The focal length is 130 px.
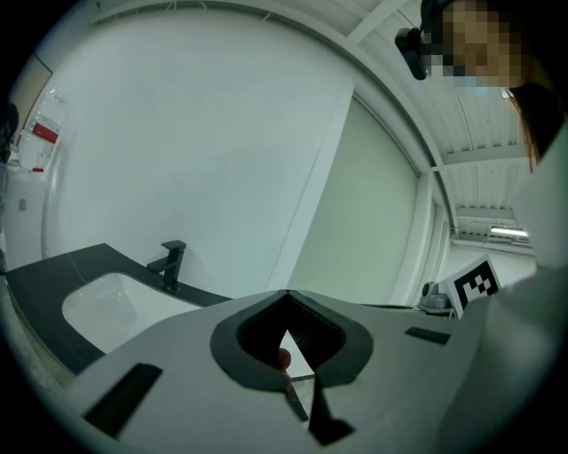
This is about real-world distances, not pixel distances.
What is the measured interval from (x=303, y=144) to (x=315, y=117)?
20.0 centimetres

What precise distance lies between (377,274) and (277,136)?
139.3 cm

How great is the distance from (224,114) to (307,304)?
691 mm

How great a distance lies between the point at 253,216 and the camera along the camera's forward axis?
20.56 inches

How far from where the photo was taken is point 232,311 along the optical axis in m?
0.07

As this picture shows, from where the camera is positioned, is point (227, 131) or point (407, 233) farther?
point (407, 233)

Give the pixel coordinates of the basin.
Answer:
[106, 306]

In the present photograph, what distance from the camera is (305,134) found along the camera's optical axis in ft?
1.88

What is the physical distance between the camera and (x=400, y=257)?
50.15 inches

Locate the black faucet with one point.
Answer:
(171, 264)

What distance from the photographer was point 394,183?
1102 mm

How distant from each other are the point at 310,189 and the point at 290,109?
420mm

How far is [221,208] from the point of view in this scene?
478 millimetres

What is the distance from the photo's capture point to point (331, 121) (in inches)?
24.41

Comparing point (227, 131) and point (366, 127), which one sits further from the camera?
point (366, 127)

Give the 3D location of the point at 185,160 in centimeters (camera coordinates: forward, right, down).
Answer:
(41.2, -38.2, -25.0)

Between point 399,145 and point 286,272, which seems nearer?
point 286,272

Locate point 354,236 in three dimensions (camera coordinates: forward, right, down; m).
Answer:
(0.919, 0.511, 0.075)

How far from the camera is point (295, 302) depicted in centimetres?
9.3
